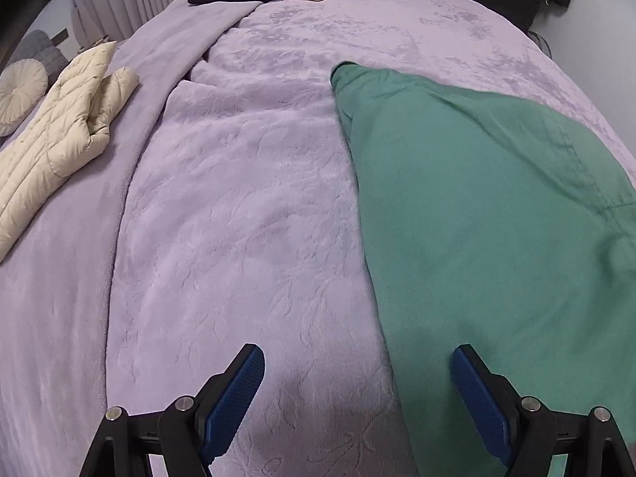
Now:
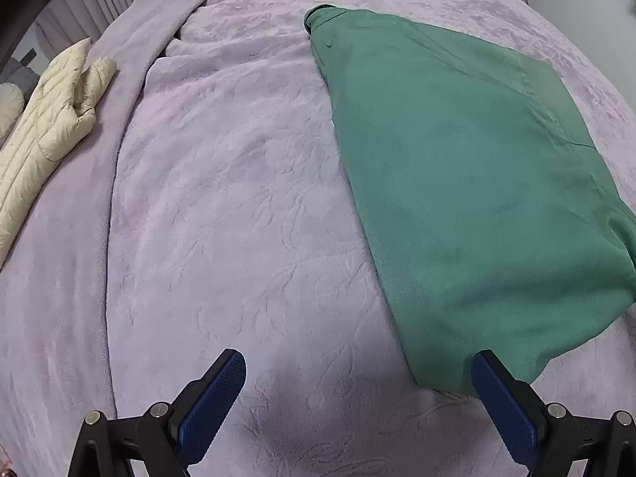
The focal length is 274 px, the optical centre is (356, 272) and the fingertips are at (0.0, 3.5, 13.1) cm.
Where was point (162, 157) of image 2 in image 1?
[175, 205]
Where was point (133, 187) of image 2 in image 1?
[142, 232]
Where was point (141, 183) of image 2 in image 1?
[151, 230]
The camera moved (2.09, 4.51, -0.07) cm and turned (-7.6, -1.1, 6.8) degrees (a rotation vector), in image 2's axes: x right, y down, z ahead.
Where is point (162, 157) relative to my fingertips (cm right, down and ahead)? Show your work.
Same point in image 1: (175, 205)
Lens distortion: too large to triangulate
Estimated depth ≈ 20.1 cm
Right of the camera ≈ -19.0 cm
Down from the camera ≈ -11.2 cm
From the fingertips = (right, down, depth) − fingertips = (-19.0, -11.2, 20.1) − (0.0, 3.5, 13.1) = (-19.0, -14.7, 7.0) cm
Between the fingers? no
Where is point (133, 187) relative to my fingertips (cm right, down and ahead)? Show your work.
Same point in image 1: (142, 232)
Lens distortion: too large to triangulate
Estimated depth ≈ 19.3 cm
Right of the camera ≈ -21.8 cm
Down from the camera ≈ -8.3 cm
From the fingertips = (right, down, depth) − fingertips = (-21.8, -8.3, 19.3) − (0.0, 3.5, 13.1) = (-21.8, -11.8, 6.2) cm
Between the fingers? no
